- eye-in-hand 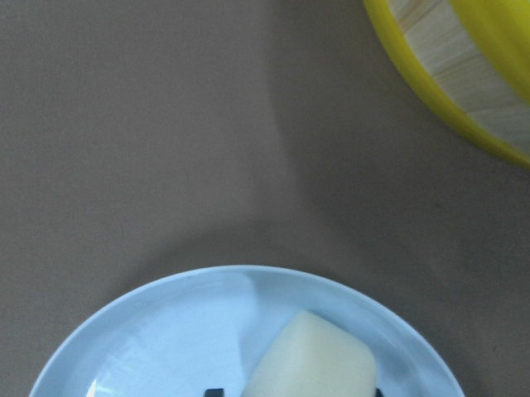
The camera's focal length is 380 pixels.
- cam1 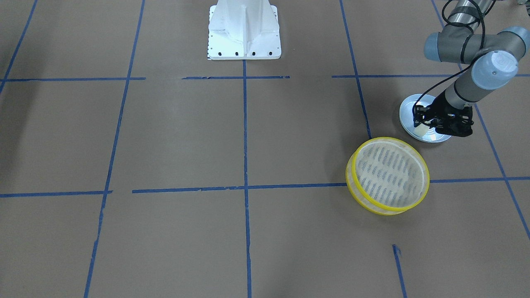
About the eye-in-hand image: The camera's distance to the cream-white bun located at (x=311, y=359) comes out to 0.14 m.
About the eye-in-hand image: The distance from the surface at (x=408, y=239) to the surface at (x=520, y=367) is 0.08 m.
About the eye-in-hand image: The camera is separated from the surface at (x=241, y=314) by 0.16 m.
